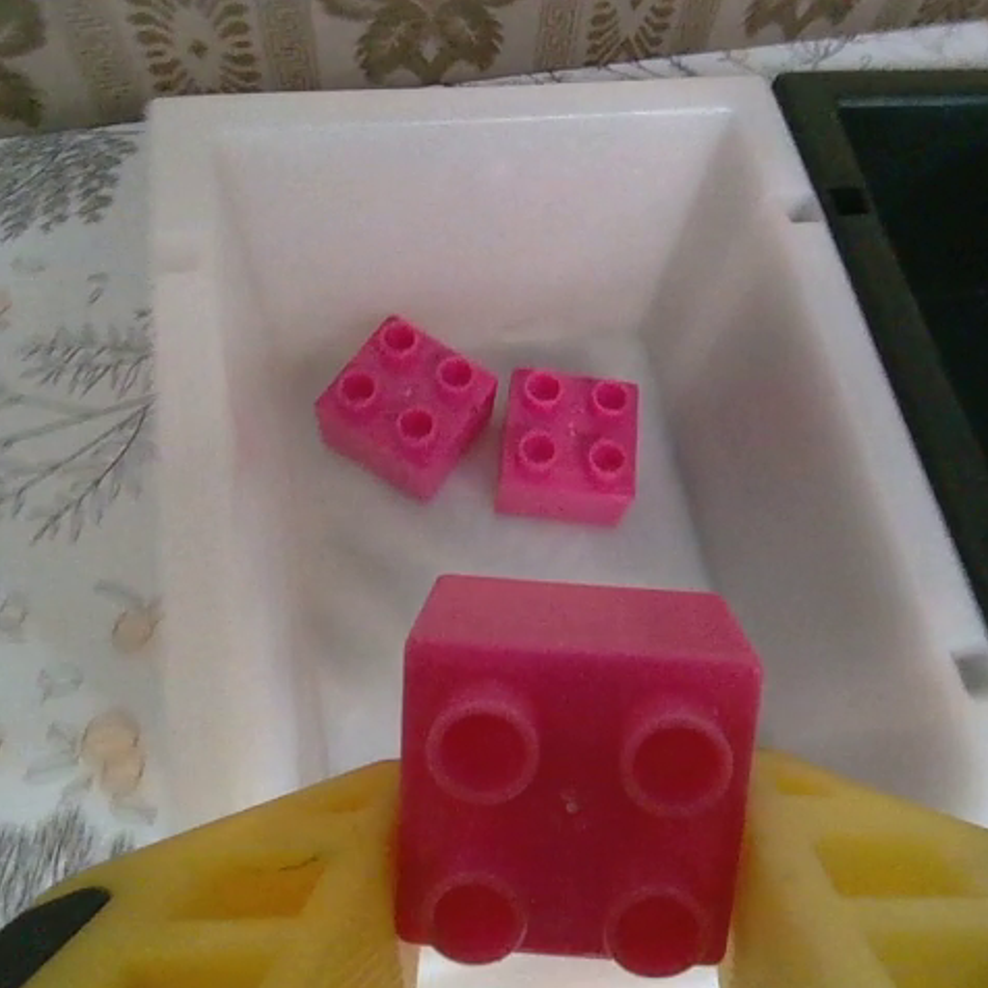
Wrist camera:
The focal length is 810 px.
I'd like the distance from the camera to the pink brick. 7.1 centimeters
distance left right from fingers to the pink brick? 0.1 centimeters to the right
